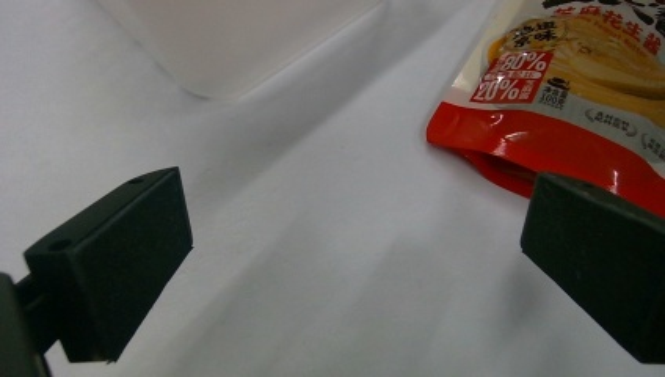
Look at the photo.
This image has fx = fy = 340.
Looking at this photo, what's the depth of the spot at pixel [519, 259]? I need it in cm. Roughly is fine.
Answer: 12 centimetres or so.
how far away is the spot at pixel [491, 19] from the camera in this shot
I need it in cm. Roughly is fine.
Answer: It's 18 centimetres away.
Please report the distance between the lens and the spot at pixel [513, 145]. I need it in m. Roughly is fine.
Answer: I'd estimate 0.12 metres.
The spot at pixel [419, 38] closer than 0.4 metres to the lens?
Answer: yes
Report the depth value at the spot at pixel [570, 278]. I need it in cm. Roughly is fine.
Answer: I'd say 7 centimetres.
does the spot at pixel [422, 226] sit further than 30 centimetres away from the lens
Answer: no
